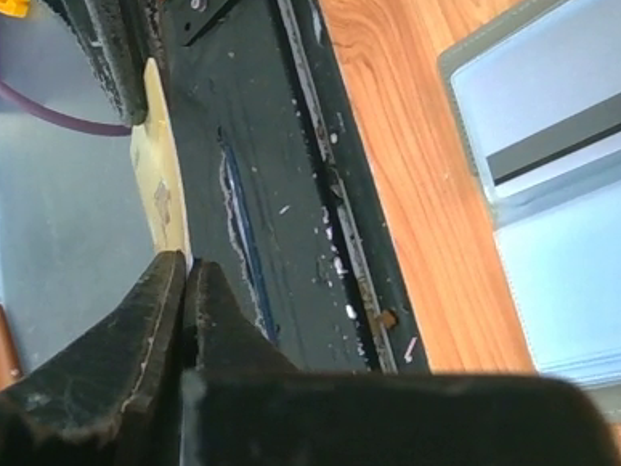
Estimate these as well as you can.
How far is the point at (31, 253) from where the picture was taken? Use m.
0.652 metres.
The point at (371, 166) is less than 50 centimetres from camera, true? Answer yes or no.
Yes.
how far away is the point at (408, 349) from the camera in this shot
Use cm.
34.2 centimetres.
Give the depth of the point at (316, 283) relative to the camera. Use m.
0.368 metres.
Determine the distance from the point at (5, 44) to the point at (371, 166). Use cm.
57.0 centimetres.
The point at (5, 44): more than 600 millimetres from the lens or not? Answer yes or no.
Yes.
